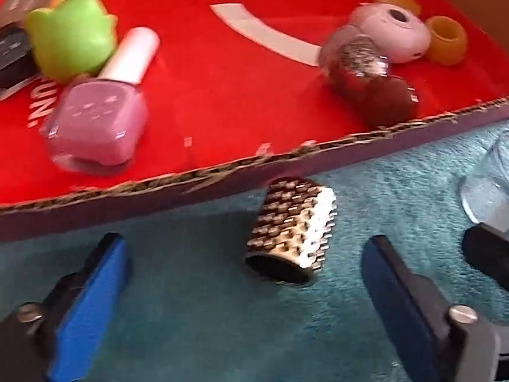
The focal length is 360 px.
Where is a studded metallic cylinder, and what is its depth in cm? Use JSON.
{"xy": [292, 232], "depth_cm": 10.6}
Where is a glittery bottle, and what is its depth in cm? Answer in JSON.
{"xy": [363, 70], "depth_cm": 15.8}
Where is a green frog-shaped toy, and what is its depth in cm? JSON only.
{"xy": [70, 41], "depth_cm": 13.9}
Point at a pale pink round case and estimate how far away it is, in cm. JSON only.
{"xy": [393, 38], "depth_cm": 18.4}
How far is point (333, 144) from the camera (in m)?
0.103
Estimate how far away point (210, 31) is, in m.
0.197
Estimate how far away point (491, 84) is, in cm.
19.4
